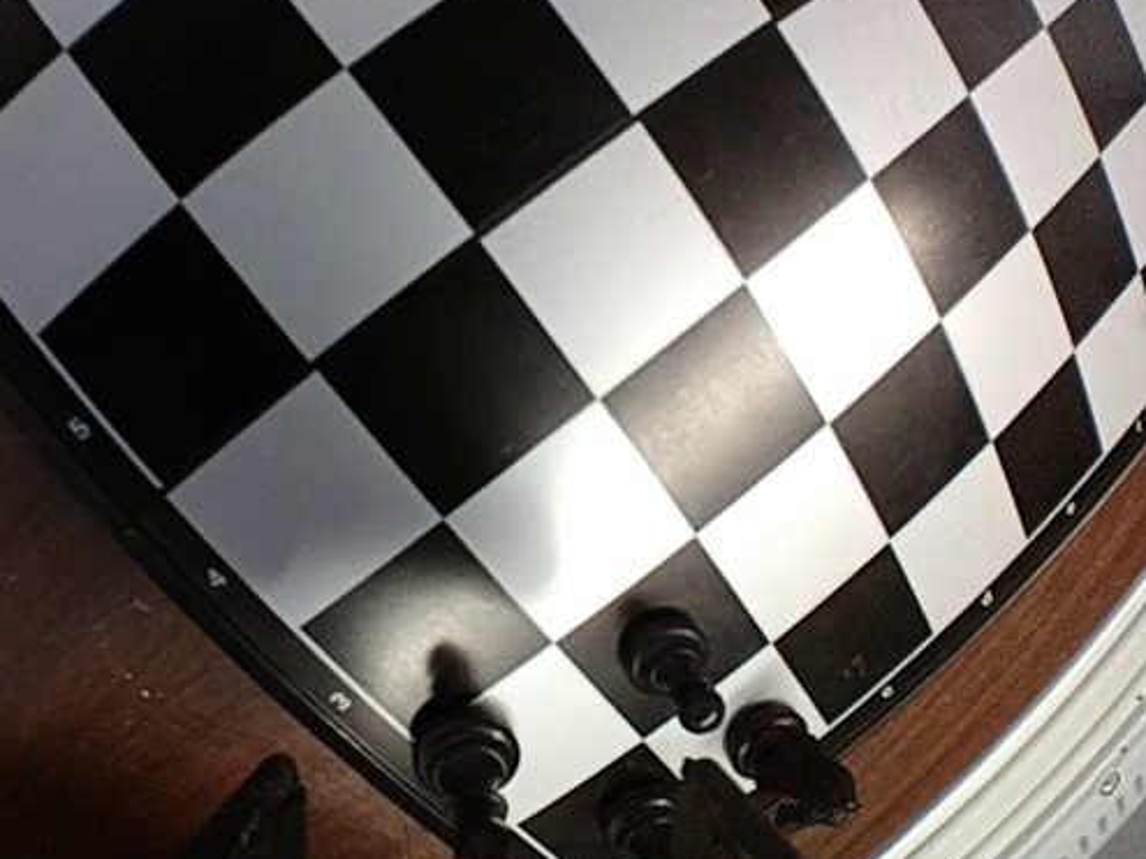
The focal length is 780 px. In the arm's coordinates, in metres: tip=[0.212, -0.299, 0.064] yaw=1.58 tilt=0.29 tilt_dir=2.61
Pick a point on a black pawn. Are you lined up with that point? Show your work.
Black pawn: at (660, 649)
Going straight down, the gripper lands at: (458, 661)
Offset right in the picture ≈ 0.035 m
Offset up in the picture ≈ 0.002 m
Picture right, in the arm's axes = (cos(yaw), sin(yaw)) = (cos(1.58), sin(1.58)) = (-0.009, 1.000)
Picture up, in the arm's axes = (-sin(yaw), cos(yaw)) = (-1.000, -0.009)
Move = offset right · picture right + offset up · picture up = 0.035 · (-0.009, 1.000) + 0.002 · (-1.000, -0.009) = (-0.002, 0.035) m
Target = tip + move = (0.212, -0.299) + (-0.002, 0.035) = (0.210, -0.264) m
Distance to move = √((-0.002)² + 0.035²) = 0.035 m
Lined up (within 0.02 m)? 0.035 ≥ 0.02, so no
